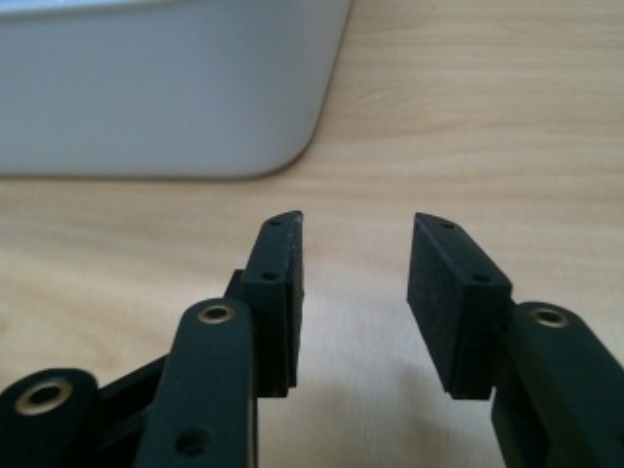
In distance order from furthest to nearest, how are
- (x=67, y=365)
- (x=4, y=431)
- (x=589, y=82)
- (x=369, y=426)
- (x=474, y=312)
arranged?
(x=589, y=82)
(x=67, y=365)
(x=369, y=426)
(x=474, y=312)
(x=4, y=431)

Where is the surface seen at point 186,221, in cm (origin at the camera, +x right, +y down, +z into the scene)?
(-5.1, -0.5, 17.3)

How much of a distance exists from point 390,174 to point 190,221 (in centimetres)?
8.4

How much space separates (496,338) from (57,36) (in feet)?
0.51

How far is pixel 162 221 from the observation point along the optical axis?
17.5cm

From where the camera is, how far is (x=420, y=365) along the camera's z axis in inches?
4.77

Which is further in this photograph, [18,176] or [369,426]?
[18,176]

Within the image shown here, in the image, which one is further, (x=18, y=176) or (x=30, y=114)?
(x=18, y=176)

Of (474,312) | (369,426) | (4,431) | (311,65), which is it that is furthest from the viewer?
(311,65)

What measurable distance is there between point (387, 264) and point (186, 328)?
9.2 centimetres

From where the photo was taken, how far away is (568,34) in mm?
223

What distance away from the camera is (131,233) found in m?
0.17

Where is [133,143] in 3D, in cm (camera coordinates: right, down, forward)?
(-7.2, -3.7, 17.2)

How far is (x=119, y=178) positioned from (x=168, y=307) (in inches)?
3.16

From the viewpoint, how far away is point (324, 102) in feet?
0.70

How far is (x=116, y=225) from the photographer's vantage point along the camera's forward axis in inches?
6.99

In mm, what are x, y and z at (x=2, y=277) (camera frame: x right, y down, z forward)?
(-121, 17, 168)

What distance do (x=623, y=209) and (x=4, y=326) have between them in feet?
0.73

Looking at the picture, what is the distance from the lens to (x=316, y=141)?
0.635 ft

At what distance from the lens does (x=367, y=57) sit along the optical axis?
234 mm

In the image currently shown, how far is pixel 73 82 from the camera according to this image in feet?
0.50

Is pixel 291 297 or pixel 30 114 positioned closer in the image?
pixel 291 297

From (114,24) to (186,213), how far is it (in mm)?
72
